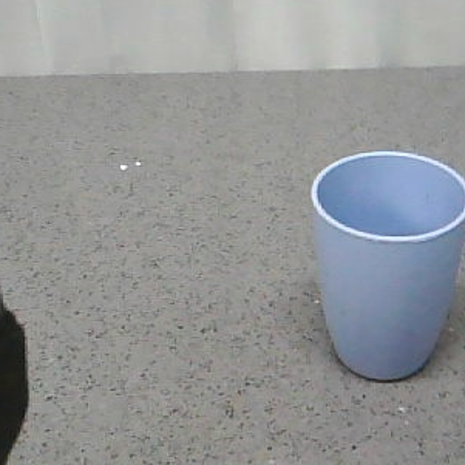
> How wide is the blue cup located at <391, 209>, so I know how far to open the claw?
roughly 6.8 cm
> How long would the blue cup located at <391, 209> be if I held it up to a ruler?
It comes to about 12.0 cm.
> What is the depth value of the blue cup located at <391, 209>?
Around 41.7 cm.
